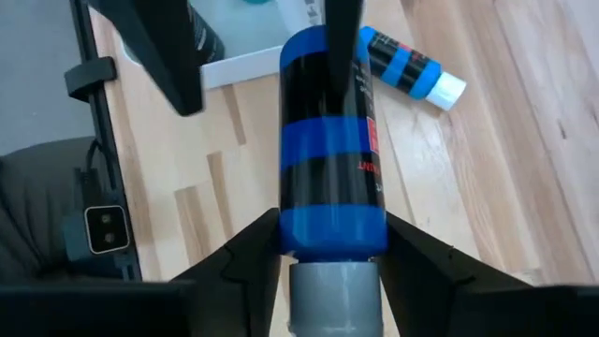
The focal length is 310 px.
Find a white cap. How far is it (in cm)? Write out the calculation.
Pixel: (450, 85)
Endpoints: (437, 105), (456, 77)
Size in the image = sqrt((456 - 437)^2 + (105 - 77)^2) = 34 px
Actual size ≈ 2.6 cm
Depth = focal length * actual size / size in the image = 310 * 2.6 / 34 = 23.7 cm
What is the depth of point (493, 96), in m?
0.267
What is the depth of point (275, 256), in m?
0.088
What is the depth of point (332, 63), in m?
0.085
